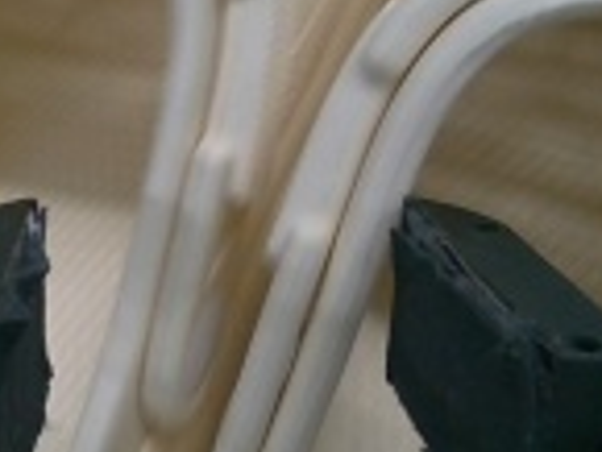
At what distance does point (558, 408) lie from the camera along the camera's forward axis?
0.077 m

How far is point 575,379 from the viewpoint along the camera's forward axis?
77 mm

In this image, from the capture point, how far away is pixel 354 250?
0.383 feet

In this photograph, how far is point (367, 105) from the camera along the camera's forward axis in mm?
112

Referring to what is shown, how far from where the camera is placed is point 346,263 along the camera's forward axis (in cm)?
11.6
